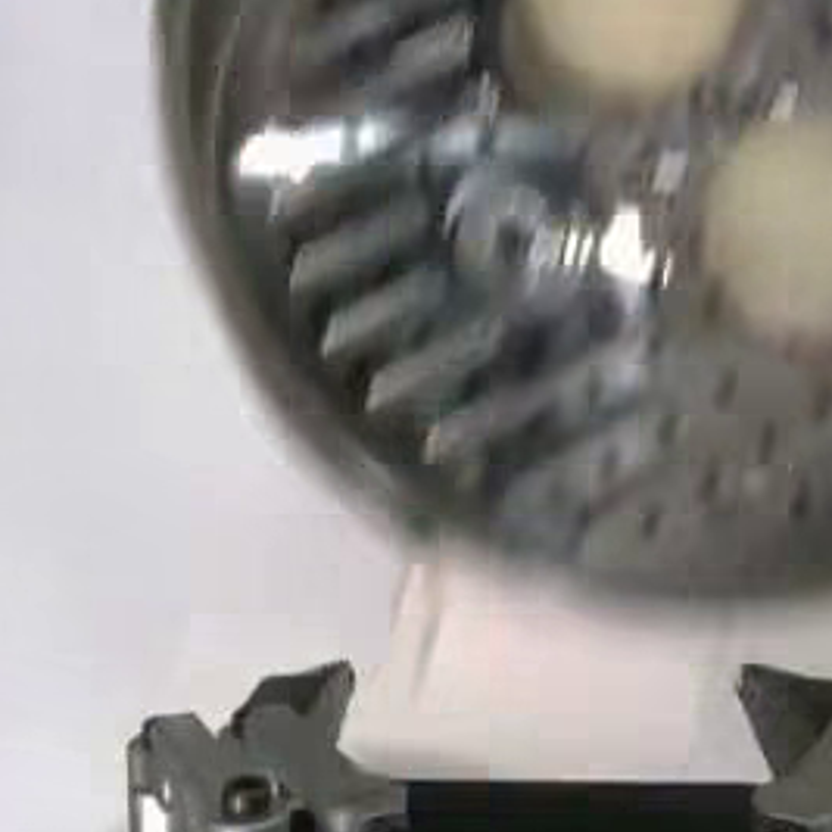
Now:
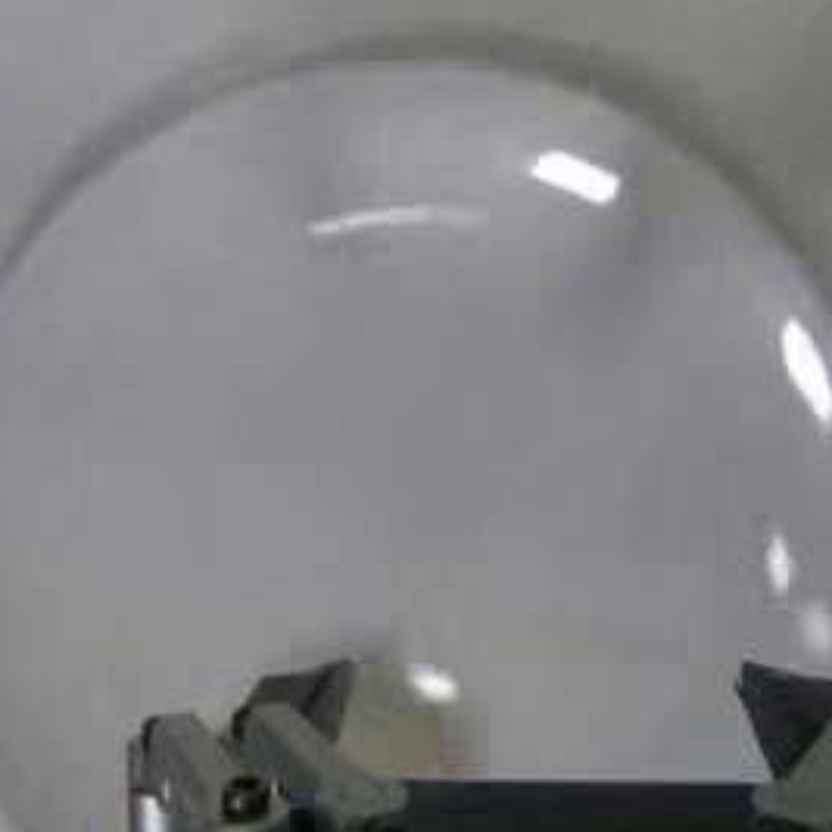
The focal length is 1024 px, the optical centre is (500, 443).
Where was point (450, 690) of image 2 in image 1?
out of view
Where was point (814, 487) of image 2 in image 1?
out of view
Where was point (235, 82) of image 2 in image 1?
hidden
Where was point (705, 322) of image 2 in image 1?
out of view
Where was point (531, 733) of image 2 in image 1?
out of view
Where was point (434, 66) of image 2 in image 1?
hidden
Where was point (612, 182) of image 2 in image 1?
out of view
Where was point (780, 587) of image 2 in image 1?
out of view
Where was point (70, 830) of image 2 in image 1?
out of view
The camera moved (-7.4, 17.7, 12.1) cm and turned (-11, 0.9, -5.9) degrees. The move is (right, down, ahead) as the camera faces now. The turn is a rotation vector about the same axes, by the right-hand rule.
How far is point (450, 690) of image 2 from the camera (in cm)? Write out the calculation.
In image 1: out of view, so can't triangulate
Depth ≈ 36.5 cm
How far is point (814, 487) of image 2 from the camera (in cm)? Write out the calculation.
In image 1: out of view, so can't triangulate
Depth ≈ 37.0 cm
